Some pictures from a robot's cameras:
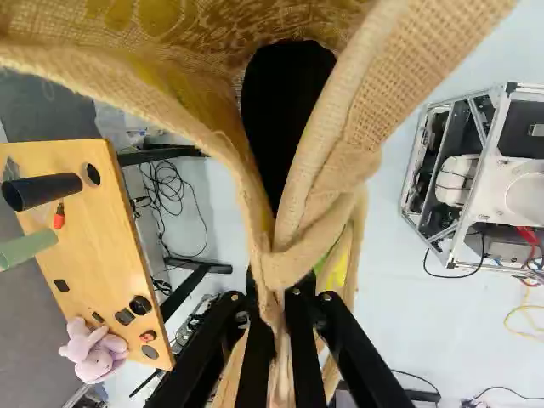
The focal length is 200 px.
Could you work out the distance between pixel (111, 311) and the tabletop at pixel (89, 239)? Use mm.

Around 374 mm.

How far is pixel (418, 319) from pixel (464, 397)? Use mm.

Around 941 mm.

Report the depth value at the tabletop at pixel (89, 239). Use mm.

Around 766 mm.

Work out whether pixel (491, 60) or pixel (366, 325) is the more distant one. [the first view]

Pixel (366, 325).

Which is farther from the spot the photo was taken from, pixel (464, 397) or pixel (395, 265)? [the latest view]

Pixel (464, 397).

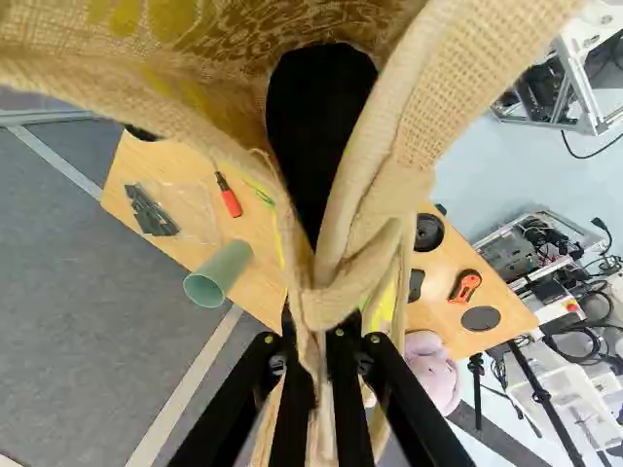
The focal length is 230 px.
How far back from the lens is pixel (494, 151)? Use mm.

Around 1022 mm.

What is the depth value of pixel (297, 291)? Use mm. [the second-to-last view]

Around 130 mm.

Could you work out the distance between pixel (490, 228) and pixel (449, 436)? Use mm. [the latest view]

Around 1390 mm.

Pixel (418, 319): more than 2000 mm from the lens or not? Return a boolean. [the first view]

False

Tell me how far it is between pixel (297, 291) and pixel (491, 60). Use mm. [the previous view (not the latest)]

Around 1361 mm.

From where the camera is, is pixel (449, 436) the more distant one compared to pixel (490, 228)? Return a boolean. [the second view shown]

False

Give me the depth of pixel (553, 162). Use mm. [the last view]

Around 997 mm.

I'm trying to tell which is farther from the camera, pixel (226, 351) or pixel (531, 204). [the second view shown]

Pixel (531, 204).

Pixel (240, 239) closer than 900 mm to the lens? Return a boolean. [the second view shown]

True

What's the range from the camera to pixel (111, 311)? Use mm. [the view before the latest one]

Around 902 mm.

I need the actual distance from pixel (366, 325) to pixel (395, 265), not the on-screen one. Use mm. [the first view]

Around 552 mm.

